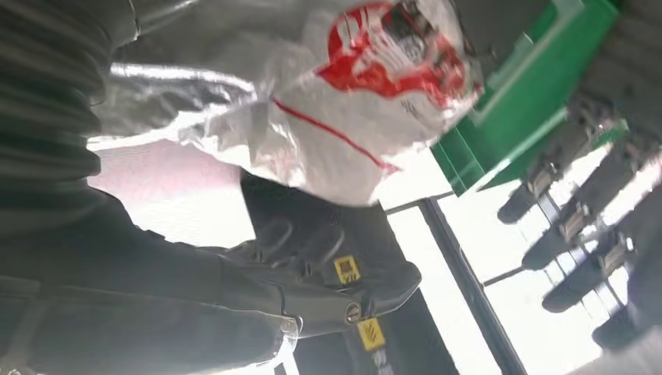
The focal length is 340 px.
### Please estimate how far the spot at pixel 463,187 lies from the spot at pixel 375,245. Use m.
0.187 meters

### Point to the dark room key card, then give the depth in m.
not found

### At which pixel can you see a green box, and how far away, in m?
539,87, 0.330 meters

